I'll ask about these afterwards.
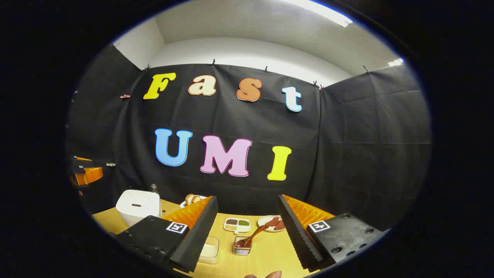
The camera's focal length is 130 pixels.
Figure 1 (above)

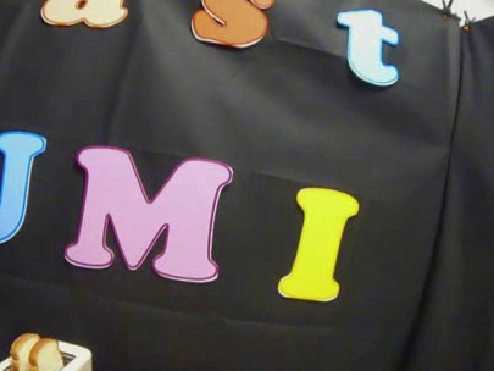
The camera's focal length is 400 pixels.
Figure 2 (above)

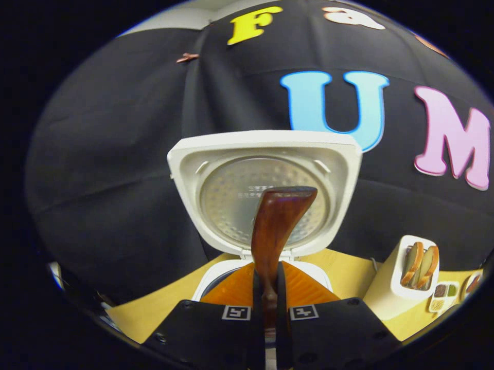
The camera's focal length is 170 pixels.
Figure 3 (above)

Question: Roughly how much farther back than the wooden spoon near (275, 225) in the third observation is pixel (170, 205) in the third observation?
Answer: 0.647 m

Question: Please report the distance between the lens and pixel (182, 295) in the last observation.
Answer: 0.333 m

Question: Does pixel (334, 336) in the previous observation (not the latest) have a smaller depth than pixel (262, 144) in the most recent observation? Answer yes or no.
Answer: No

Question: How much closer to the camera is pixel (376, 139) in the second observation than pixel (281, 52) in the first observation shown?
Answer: 0.221 m

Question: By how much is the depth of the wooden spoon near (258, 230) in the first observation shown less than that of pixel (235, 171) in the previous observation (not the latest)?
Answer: 0.520 m

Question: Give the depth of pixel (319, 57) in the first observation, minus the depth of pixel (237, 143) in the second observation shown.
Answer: 0.373 m

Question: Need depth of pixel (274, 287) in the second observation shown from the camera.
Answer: 0.890 m

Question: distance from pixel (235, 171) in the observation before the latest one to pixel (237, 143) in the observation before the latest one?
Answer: 0.076 m

